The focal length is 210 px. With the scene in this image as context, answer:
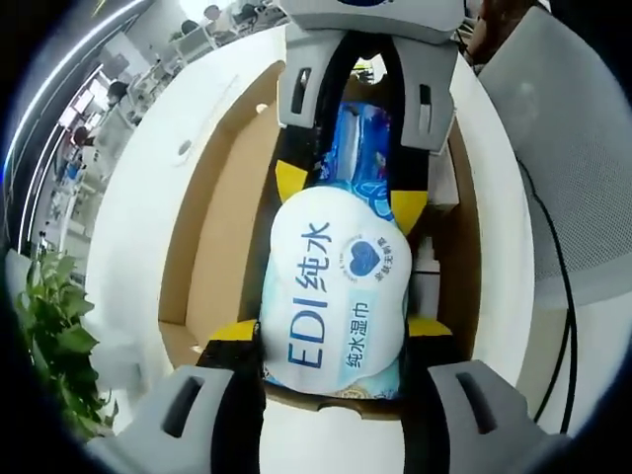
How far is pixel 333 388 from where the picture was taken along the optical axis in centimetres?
8.5

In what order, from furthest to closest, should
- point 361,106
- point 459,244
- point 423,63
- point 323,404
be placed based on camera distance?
point 361,106
point 459,244
point 323,404
point 423,63

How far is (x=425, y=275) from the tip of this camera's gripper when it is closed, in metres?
0.097

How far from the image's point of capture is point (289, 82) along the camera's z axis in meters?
0.092

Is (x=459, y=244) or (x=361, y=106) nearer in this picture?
(x=459, y=244)

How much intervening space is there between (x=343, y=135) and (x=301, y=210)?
0.375 ft

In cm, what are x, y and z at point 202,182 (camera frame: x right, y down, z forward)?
(-16.7, -6.5, 24.7)

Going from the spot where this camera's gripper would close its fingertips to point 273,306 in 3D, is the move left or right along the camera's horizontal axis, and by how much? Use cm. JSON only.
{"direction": "left", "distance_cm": 2.5}

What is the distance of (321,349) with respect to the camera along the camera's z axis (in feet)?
0.296

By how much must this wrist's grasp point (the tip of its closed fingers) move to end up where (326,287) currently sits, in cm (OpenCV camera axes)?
(0.3, -2.3, -2.6)

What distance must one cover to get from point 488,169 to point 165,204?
52.2cm

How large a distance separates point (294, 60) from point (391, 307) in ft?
0.448

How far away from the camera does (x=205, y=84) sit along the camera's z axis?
44.4 cm

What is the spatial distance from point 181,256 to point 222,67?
0.631 m

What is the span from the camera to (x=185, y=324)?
203 millimetres

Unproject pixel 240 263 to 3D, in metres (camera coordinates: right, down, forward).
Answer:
(-0.060, 0.024, 0.139)

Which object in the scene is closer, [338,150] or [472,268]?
[472,268]

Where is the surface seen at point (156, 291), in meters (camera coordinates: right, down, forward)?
(-0.282, 0.104, 0.254)

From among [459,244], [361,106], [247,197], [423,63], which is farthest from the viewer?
[361,106]

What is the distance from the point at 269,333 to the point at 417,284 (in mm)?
125

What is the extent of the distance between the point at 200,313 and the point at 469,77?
0.579m

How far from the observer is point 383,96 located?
0.622 feet

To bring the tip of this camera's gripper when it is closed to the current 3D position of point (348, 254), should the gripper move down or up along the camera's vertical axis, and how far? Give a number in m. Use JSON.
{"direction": "up", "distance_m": 0.039}

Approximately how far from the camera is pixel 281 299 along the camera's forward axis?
0.101 m

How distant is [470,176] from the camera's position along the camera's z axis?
122mm

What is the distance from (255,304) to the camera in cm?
13.6

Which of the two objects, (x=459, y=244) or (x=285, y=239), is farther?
(x=459, y=244)
